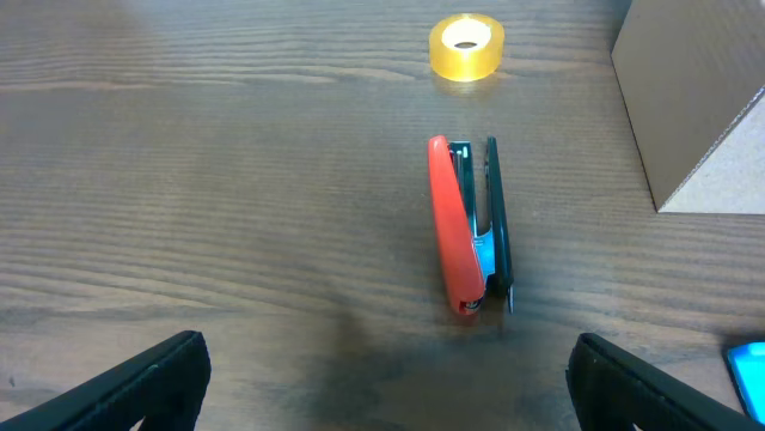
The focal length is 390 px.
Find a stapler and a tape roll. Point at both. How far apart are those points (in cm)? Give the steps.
Stapler: pixel (473, 252), depth ≈ 18.1 cm
Tape roll: pixel (469, 35), depth ≈ 27.6 cm
Offset in the image plane ≈ 14.7 cm
Depth offset = 27.6 - 18.1 = 9.5 cm
Distance = √(offset in the image plane² + depth offset²) = √(14.7² + 9.5²) = 17.5 cm
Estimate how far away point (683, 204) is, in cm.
19.6
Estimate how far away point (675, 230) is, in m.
0.199
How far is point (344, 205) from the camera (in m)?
0.234
